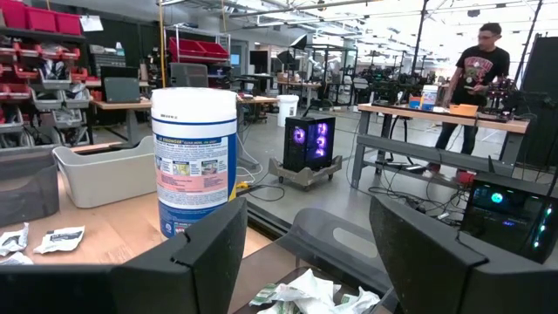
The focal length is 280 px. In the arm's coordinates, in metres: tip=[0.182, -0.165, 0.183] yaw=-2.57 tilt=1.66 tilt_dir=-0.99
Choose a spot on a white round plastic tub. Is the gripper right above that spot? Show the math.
White round plastic tub: pixel (193, 160)
Where the gripper would land: below the picture
Gap right in the picture ≈ -0.116 m
Gap up in the picture ≈ 0.240 m
Picture right, in the arm's axes = (cos(yaw), sin(yaw)) = (cos(-2.57), sin(-2.57)) = (-0.841, -0.541)
Picture up, in the arm's axes = (-sin(yaw), cos(yaw)) = (0.541, -0.841)
Move = gap right × picture right + gap up × picture up = -0.116 × (-0.841, -0.541) + 0.240 × (0.541, -0.841) = (0.227, -0.139) m
Target = tip + move = (0.182, -0.165) + (0.227, -0.139) = (0.409, -0.304) m
Length of the move = √(0.227² + (-0.139)²) = 0.266 m
Lined up (within 0.02 m)? 0.266 ≥ 0.02, so no
